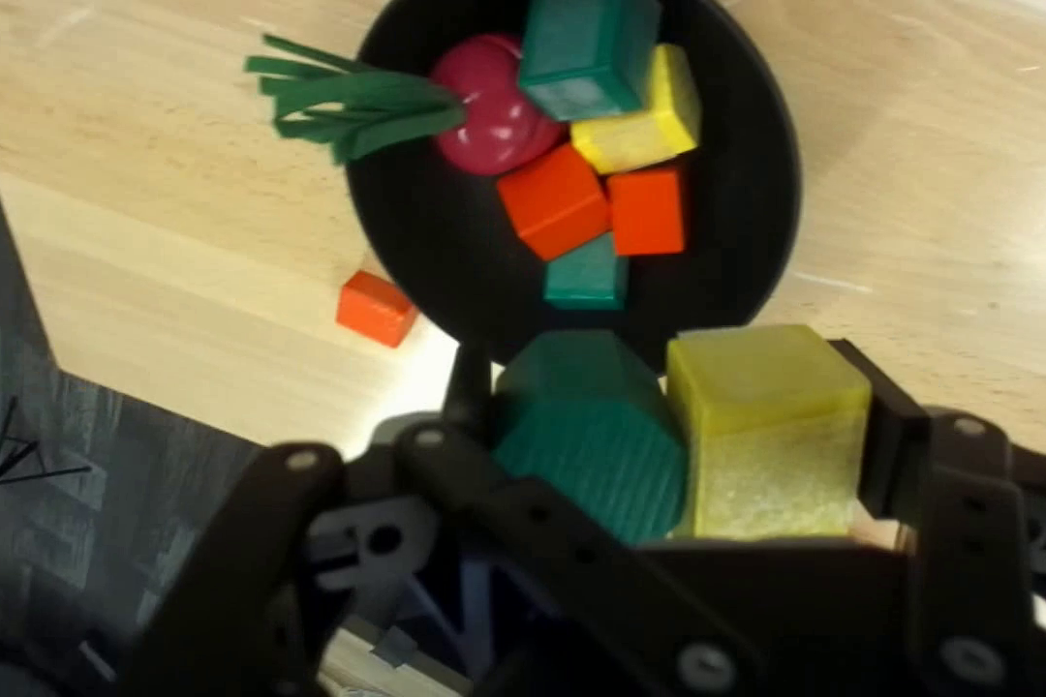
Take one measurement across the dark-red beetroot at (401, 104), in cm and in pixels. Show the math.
Real size: about 8.9 cm
Edge pixels: (274, 105), (533, 104)
Size in pixels = sqrt((533 - 274)^2 + (105 - 104)^2) = 259 px
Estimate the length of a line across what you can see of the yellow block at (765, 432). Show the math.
Real size: about 3.3 cm
Edge pixels: (687, 437), (866, 427)
Size in pixels = sqrt((866 - 687)^2 + (437 - 427)^2) = 179 px
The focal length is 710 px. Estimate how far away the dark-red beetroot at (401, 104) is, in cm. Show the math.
Distance from the camera = focal length * real size / size in pixels = 710 * 8.9 / 259 = 24.4 cm
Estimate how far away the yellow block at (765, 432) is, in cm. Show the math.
Distance from the camera = focal length * real size / size in pixels = 710 * 3.3 / 179 = 13.1 cm
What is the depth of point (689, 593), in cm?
7.6
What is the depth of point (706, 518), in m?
0.14
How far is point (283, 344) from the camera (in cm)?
44.6
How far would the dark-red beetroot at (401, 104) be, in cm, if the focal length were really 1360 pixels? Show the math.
Distance from the camera = focal length * real size / size in pixels = 1360 * 8.9 / 259 = 46.7 cm
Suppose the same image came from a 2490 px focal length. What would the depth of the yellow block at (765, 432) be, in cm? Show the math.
Distance from the camera = focal length * real size / size in pixels = 2490 * 3.3 / 179 = 45.9 cm
